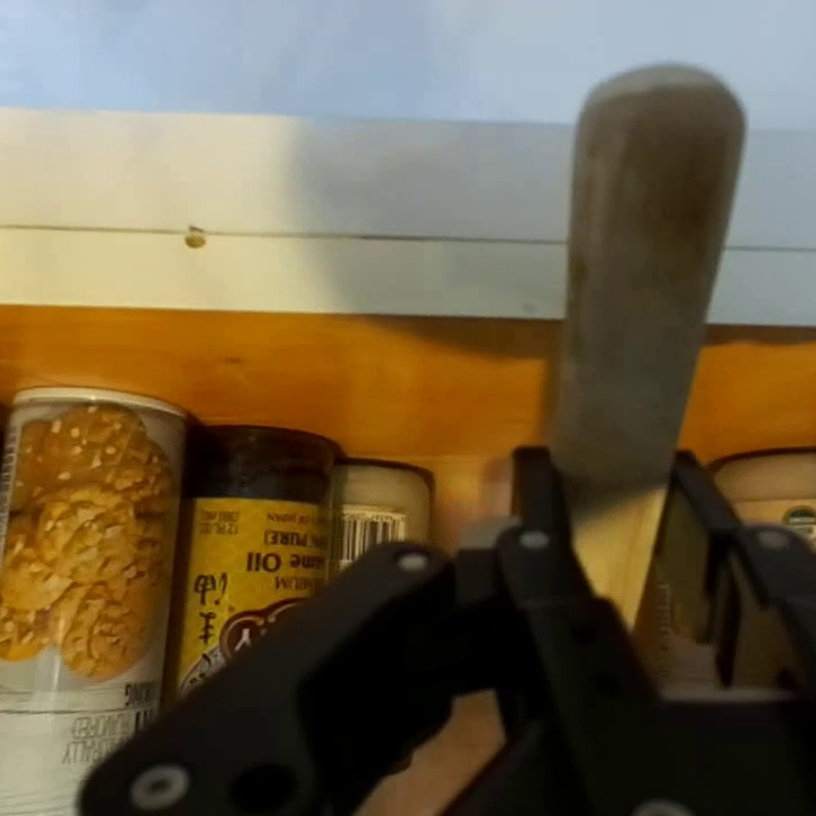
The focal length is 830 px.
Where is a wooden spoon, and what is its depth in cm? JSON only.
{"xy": [647, 262], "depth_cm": 12.2}
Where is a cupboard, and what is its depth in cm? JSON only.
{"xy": [170, 270], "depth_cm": 19.1}
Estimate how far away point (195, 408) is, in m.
0.289
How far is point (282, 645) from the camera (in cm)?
10.1
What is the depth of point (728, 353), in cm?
21.1
